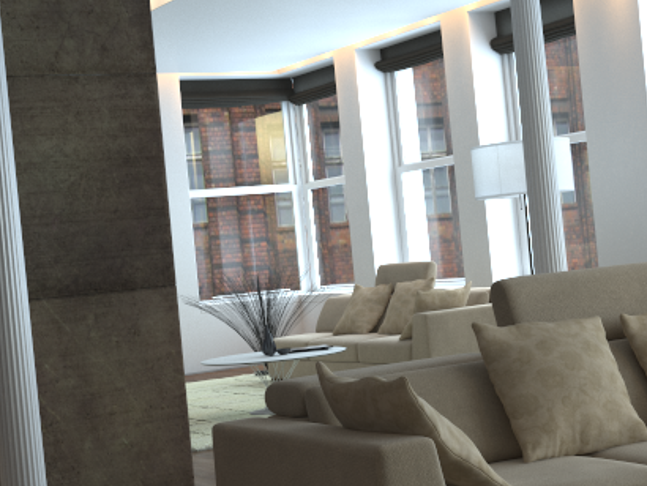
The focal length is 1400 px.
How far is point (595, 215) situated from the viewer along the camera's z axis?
34.7ft

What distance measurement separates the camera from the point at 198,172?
14.6 m

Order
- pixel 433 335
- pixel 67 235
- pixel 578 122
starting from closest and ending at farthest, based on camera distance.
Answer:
pixel 67 235 → pixel 433 335 → pixel 578 122

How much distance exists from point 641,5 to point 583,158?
1.55 meters

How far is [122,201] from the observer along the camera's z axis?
650 cm

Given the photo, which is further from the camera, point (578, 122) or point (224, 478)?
point (578, 122)

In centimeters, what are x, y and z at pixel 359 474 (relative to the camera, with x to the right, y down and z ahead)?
(9, 60, 362)

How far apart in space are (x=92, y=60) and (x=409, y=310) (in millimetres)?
5046

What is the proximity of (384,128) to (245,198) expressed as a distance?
202 cm

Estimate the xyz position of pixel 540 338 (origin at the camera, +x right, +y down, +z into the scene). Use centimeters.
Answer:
(70, 31, 449)

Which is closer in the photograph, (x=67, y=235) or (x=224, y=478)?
(x=224, y=478)

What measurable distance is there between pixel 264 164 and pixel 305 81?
0.99 m

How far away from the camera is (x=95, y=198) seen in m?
6.44

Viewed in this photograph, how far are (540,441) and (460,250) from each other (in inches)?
333

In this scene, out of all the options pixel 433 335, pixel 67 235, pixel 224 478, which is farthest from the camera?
pixel 433 335

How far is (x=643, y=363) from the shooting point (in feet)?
15.5

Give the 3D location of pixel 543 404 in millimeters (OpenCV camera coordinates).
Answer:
(682, 500, 4328)

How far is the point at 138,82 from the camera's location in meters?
6.57

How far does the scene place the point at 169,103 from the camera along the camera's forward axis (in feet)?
46.1

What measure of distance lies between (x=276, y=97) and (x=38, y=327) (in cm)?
886

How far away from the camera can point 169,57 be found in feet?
42.0

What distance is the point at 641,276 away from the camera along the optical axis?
4.98 meters
